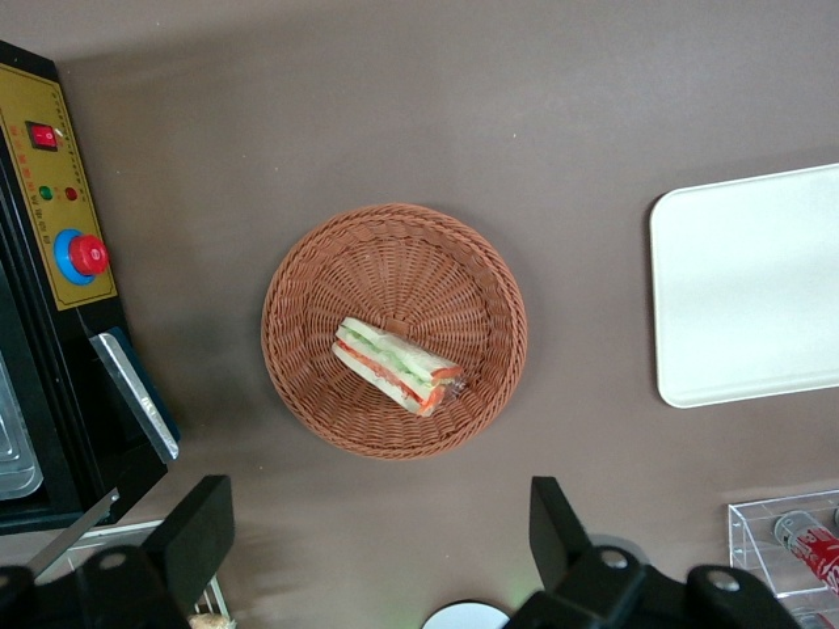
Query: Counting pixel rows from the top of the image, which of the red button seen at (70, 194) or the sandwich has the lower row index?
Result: the red button
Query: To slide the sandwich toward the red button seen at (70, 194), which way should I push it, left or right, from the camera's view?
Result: left
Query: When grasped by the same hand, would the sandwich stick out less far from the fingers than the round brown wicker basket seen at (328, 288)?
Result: yes
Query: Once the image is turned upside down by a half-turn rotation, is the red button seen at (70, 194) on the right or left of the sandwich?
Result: right
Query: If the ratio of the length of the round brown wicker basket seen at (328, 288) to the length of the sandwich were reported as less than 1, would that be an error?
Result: yes
